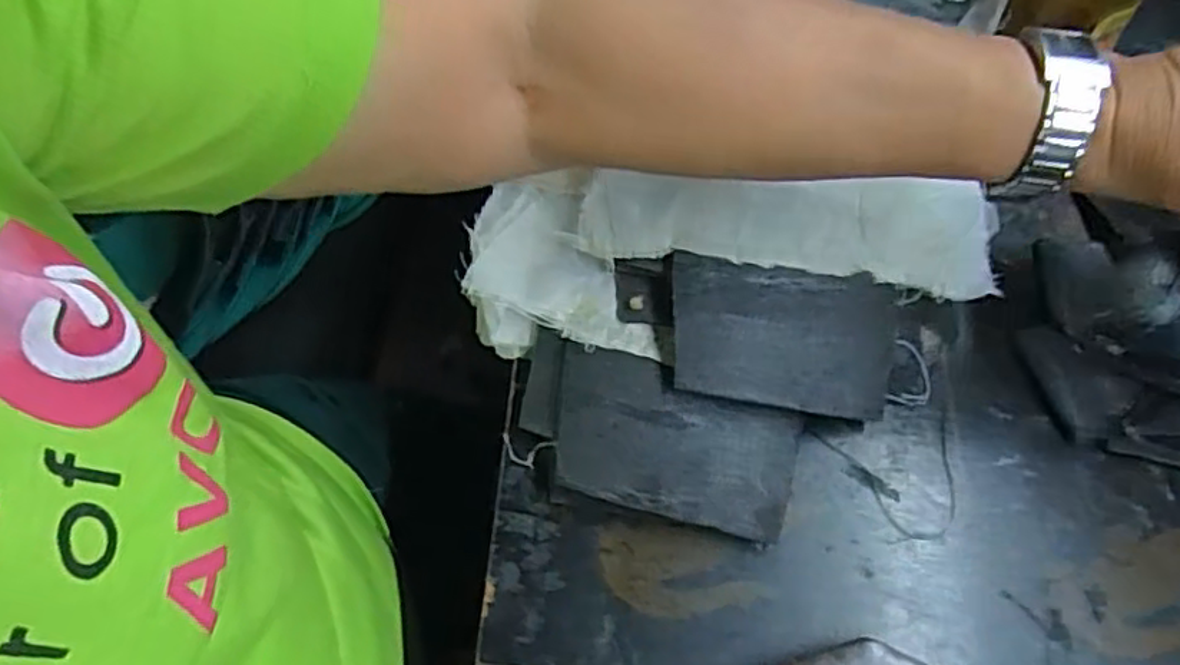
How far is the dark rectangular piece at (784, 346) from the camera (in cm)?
36.4
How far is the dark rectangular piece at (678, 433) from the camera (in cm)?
36.3
